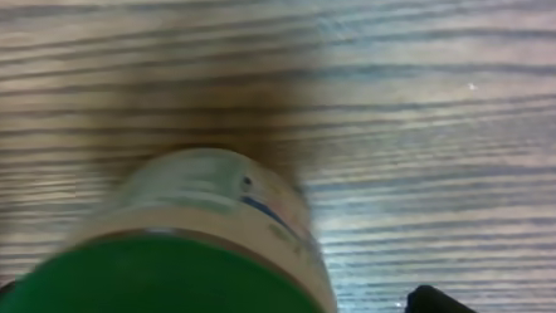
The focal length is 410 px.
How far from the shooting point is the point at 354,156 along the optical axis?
0.414ft

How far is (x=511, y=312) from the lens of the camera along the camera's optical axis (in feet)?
0.47

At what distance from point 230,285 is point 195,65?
2.95 inches

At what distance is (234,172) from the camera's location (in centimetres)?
10.4

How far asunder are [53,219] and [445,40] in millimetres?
132

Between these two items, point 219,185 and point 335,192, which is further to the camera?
point 335,192

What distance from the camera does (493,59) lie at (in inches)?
4.77

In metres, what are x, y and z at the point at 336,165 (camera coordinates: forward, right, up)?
(0.127, 0.017, -0.003)

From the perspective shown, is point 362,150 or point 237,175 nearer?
point 237,175

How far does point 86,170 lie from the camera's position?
0.403ft

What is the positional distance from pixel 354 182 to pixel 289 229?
0.131 feet

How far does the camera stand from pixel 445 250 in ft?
0.45

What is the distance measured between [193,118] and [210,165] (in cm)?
2.2

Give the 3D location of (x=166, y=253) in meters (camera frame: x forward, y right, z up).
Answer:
(0.061, -0.017, -0.015)

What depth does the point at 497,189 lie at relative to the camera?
0.430 feet

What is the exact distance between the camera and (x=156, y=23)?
11.3 cm

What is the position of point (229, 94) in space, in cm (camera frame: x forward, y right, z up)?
(11.9, -1.4, 1.8)

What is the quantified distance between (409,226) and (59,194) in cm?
11.2

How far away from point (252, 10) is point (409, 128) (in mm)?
57

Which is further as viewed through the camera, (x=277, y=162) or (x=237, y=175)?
(x=277, y=162)

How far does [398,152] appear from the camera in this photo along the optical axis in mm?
127
